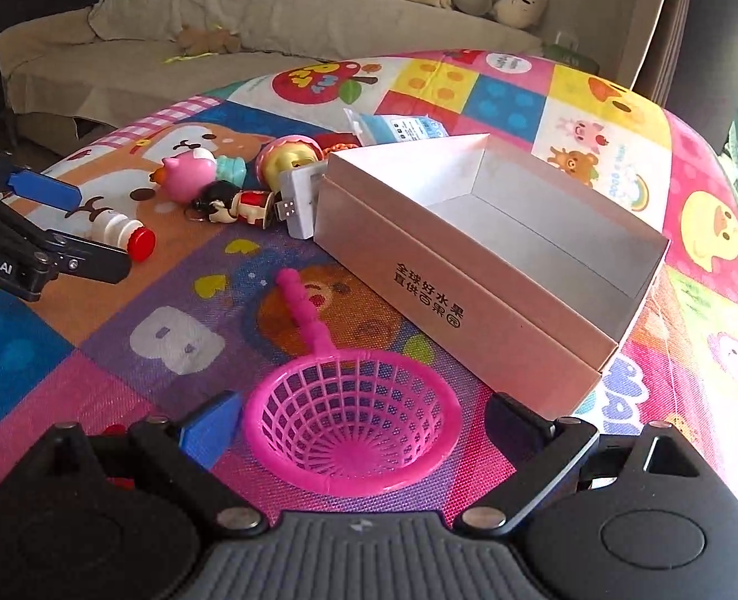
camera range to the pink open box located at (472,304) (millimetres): 206
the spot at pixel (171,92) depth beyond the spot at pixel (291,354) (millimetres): 633
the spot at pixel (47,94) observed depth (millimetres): 1106
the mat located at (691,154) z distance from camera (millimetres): 447
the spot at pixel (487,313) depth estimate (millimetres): 200
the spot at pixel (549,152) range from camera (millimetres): 464
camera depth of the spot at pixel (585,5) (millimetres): 956
